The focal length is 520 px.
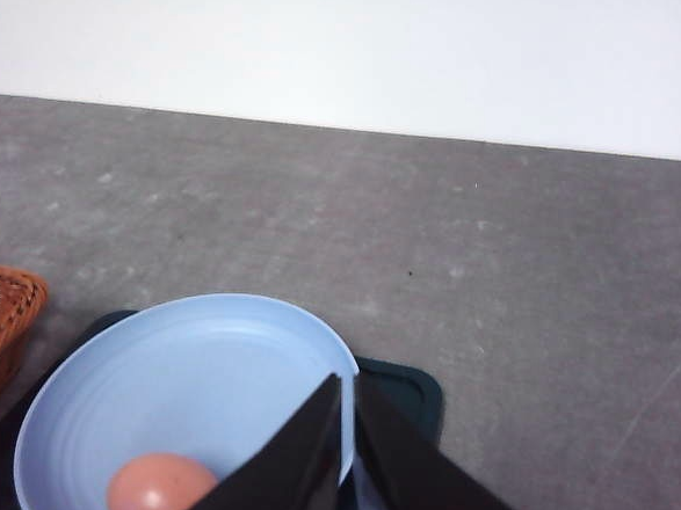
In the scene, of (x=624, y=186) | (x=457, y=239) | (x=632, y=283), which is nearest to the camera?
(x=632, y=283)

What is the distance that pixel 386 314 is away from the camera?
1.377ft

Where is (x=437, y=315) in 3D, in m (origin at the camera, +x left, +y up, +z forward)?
(-0.078, -0.049, 0.417)

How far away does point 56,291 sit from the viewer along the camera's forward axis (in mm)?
454

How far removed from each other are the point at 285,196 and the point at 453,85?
253mm

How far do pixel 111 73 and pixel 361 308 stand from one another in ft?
1.87

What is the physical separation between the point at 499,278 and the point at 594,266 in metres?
0.09

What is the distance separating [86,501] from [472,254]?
1.157ft

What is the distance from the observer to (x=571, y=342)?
0.39 m

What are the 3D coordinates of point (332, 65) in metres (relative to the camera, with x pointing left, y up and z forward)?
(0.010, 0.240, 0.670)

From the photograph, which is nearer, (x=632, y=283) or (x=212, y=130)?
(x=632, y=283)

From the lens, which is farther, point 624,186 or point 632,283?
point 624,186

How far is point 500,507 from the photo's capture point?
2.76 inches

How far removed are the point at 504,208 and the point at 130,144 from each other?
0.47m

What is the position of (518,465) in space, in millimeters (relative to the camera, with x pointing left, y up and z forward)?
(-106, -126, 313)

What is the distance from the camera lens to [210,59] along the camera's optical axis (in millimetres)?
710

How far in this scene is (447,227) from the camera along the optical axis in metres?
0.52

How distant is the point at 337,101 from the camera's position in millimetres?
695

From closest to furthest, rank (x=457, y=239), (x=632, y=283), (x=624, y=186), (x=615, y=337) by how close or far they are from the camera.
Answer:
(x=615, y=337) → (x=632, y=283) → (x=457, y=239) → (x=624, y=186)

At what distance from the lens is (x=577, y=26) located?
0.57 metres

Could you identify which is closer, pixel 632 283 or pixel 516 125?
pixel 632 283

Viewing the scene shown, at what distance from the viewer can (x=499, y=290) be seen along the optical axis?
441 mm

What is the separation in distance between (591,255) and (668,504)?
23.7cm
